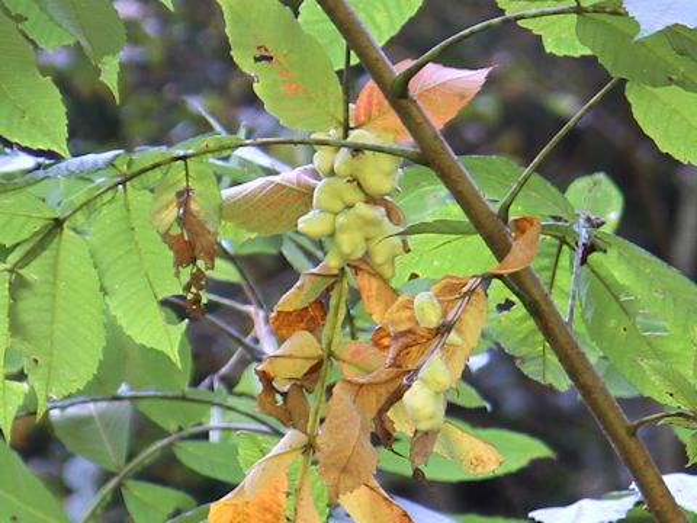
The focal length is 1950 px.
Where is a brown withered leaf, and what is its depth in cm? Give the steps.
Pixel: (353, 430)
Endpoints: (331, 499), (373, 372)
Size in the image = √((373 − 331)² + (499 − 372)²) = 134 px
Real size ≈ 6.0 cm
Distance from the camera = focal length × real size ÷ size in the image = 1950 × 6.0 ÷ 134 = 87.3 cm
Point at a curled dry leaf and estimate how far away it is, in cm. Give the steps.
Pixel: (427, 92)
Endpoints: (355, 118), (488, 73)
Size in the image = √((488 − 355)² + (118 − 73)²) = 140 px
Real size ≈ 7.0 cm
Distance from the camera = focal length × real size ÷ size in the image = 1950 × 7.0 ÷ 140 = 97.5 cm
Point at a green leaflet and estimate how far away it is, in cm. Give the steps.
Pixel: (58, 317)
Endpoints: (39, 414), (61, 230)
Size in the image = √((61 − 39)² + (414 − 230)²) = 185 px
Real size ≈ 9.6 cm
Distance from the camera = focal length × real size ÷ size in the image = 1950 × 9.6 ÷ 185 = 101.2 cm
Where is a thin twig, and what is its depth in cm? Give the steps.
Pixel: (487, 26)
Endpoints: (391, 87), (620, 9)
Size in the image = √((620 − 391)² + (87 − 9)²) = 242 px
Real size ≈ 11.4 cm
Distance from the camera = focal length × real size ÷ size in the image = 1950 × 11.4 ÷ 242 = 91.9 cm
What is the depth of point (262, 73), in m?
0.95
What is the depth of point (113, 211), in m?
1.03
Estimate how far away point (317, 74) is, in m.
0.95
